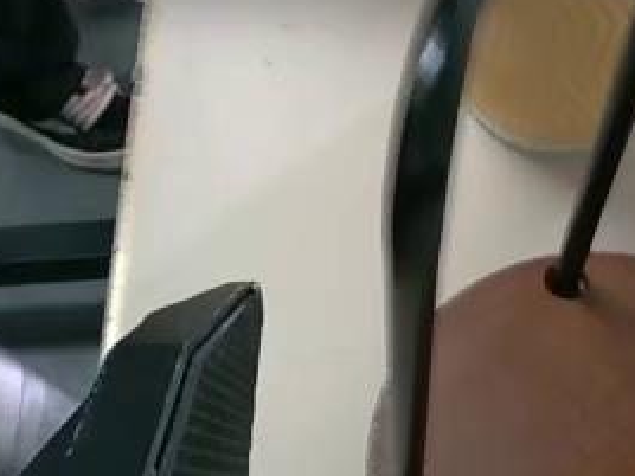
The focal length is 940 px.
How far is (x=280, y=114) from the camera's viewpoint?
0.266 metres

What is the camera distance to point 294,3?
290 millimetres

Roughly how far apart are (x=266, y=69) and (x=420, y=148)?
0.183 metres

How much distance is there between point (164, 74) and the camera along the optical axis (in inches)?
10.88

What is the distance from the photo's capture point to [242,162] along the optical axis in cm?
25.8

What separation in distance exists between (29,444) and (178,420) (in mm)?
413

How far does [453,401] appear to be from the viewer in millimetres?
205

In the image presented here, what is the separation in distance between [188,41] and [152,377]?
0.720 ft

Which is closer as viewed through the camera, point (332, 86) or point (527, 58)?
point (527, 58)

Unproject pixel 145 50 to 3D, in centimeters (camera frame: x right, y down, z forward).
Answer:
(-5.1, -5.6, 28.2)

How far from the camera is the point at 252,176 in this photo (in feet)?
0.837

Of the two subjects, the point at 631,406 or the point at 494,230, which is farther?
the point at 494,230

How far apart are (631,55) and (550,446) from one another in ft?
0.292

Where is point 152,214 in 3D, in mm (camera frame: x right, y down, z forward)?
(-43, -6, 250)

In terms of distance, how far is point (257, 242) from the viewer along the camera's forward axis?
24.4cm

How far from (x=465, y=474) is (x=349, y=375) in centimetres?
3.9

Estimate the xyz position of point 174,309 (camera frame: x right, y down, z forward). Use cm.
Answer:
(-1.4, 0.7, 9.6)

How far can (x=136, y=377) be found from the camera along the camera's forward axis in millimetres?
77

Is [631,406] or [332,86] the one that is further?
[332,86]

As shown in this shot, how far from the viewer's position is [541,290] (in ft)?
0.716

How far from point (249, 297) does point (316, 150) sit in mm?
157
